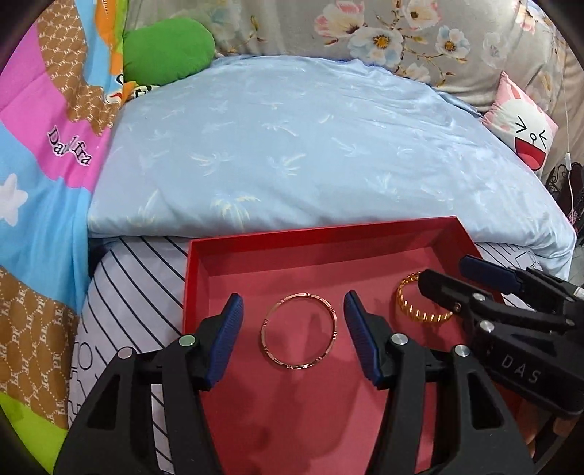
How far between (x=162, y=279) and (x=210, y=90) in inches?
16.73

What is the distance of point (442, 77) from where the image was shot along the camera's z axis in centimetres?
62.3

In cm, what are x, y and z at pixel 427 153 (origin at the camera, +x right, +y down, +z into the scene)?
(21.0, -13.0, 28.4)

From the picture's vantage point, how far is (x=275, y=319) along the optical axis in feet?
0.53

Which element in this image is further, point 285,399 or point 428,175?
point 428,175

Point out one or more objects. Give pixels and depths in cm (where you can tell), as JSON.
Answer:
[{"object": "thin rose-gold bangle", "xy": [298, 331]}, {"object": "shallow red tray", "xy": [256, 239], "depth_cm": 15.5}, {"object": "red box", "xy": [277, 420], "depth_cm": 11.5}]

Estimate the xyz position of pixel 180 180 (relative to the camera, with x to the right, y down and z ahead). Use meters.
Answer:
(-0.109, -0.056, 0.196)

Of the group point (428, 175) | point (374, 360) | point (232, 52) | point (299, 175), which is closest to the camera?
point (374, 360)

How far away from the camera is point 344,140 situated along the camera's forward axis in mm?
271

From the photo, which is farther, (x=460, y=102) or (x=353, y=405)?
(x=460, y=102)

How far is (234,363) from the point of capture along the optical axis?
139mm

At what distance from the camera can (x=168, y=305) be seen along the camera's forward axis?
6.36 inches

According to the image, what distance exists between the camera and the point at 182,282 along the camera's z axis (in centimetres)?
17.5

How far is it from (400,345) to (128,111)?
57.5 cm

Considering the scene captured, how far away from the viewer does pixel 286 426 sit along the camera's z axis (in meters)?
0.11

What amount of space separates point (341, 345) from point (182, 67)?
2.571 ft

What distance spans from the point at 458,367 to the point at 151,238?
254 mm

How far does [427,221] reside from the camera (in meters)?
0.18
